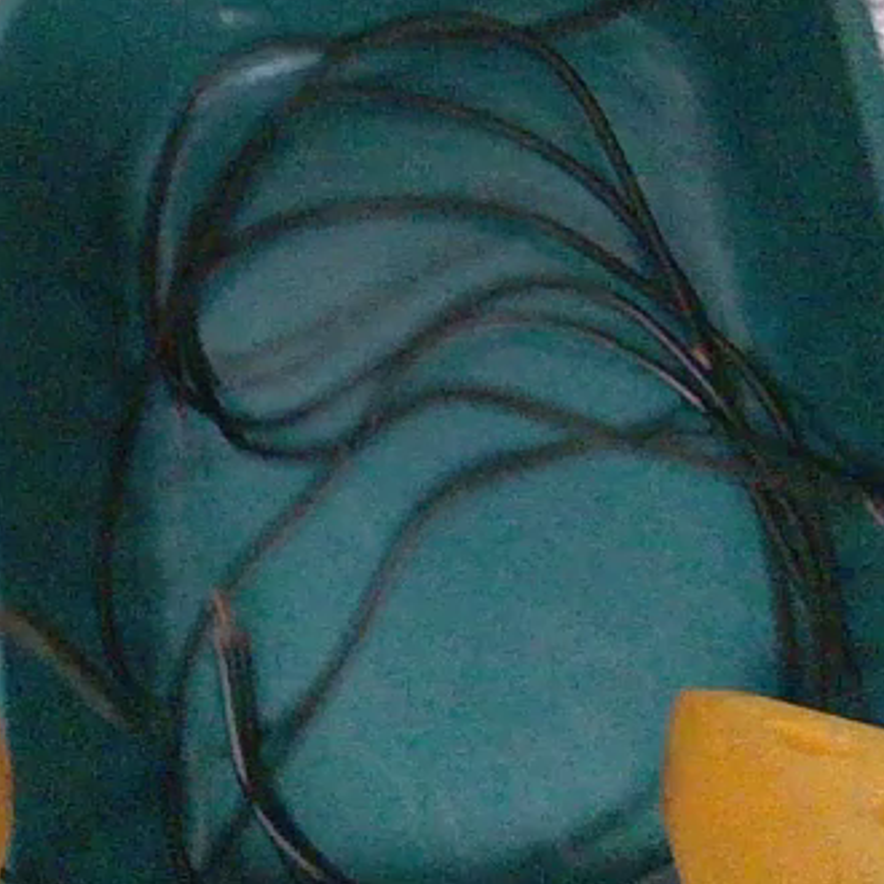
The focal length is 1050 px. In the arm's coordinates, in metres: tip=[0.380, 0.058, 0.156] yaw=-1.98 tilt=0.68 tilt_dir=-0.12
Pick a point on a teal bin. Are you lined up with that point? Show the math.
Teal bin: pixel (486, 756)
Going straight down, the gripper lands at: (478, 647)
Offset right in the image ≈ 0.001 m
Offset up in the image ≈ -0.022 m
Image right, in the arm's axes = (cos(yaw), sin(yaw)) = (cos(-1.98), sin(-1.98)) = (-0.398, -0.917)
Image up, in the arm's axes = (-sin(yaw), cos(yaw)) = (0.917, -0.398)
Move = offset right · image right + offset up · image up = 0.001 · (-0.398, -0.917) + (-0.022) · (0.917, -0.398) = (-0.021, 0.008) m
Target = tip + move = (0.380, 0.058) + (-0.021, 0.008) = (0.359, 0.066) m
Distance to move = √((-0.021)² + 0.008²) = 0.022 m
Lined up (within 0.02 m)? 0.022 ≥ 0.02, so no
